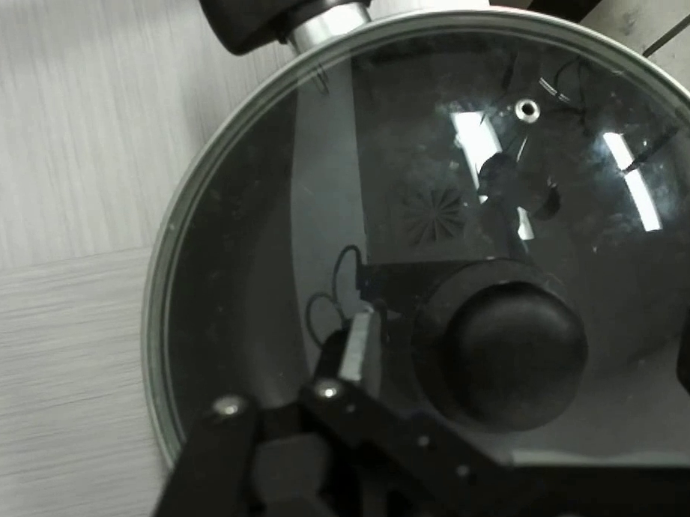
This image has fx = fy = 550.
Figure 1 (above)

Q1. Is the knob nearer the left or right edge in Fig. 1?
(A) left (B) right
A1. (B)

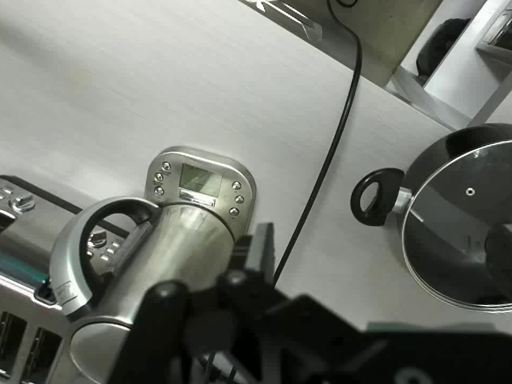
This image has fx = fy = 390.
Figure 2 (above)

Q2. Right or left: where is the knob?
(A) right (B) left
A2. (B)

